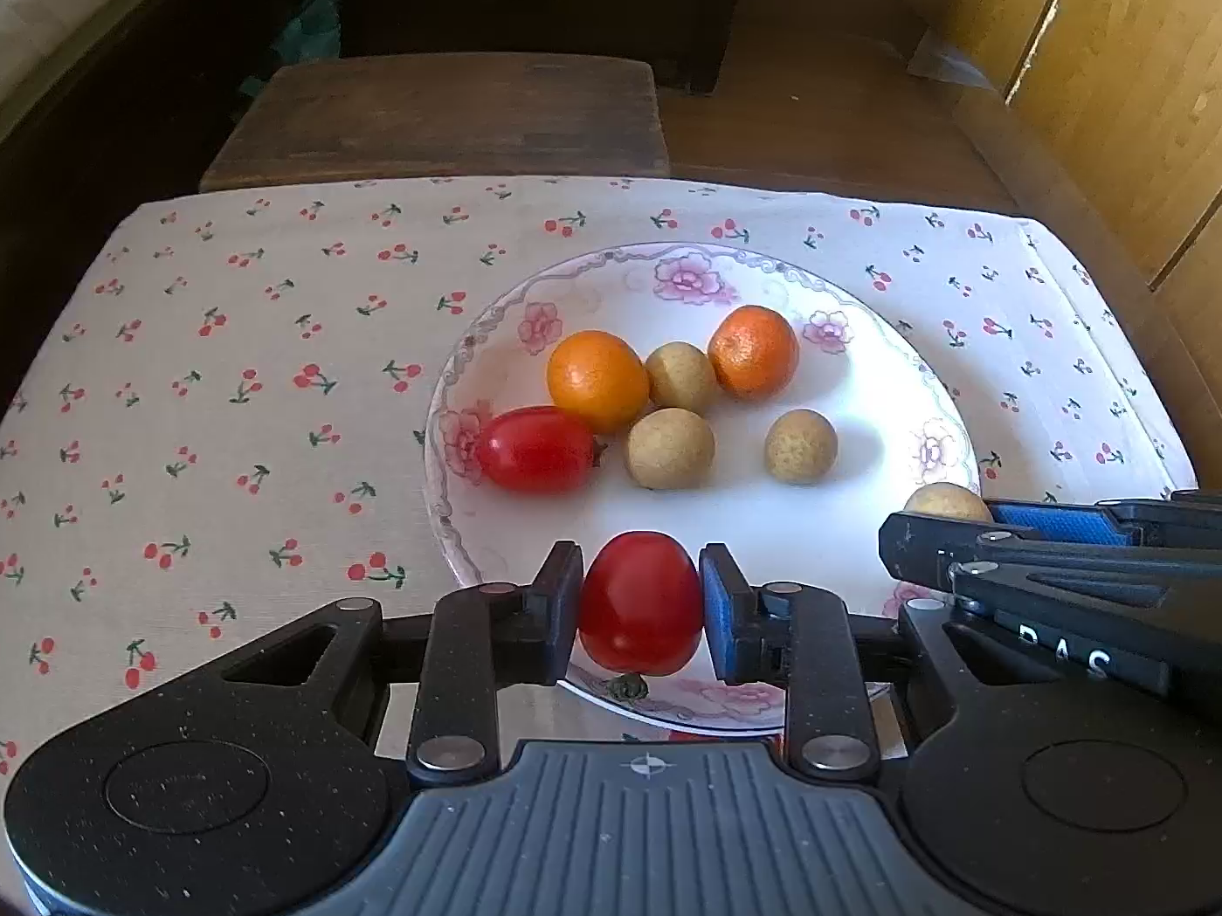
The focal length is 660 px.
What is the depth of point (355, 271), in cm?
27.3
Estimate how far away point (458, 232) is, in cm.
29.5
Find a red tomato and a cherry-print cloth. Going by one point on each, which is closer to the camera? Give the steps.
Red tomato: pixel (641, 592), depth ~ 13.5 cm
Cherry-print cloth: pixel (204, 463), depth ~ 20.3 cm
Depths: 13.5 < 20.3
Answer: red tomato
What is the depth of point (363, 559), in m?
0.196
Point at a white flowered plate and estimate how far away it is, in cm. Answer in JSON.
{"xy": [894, 415], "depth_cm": 23.8}
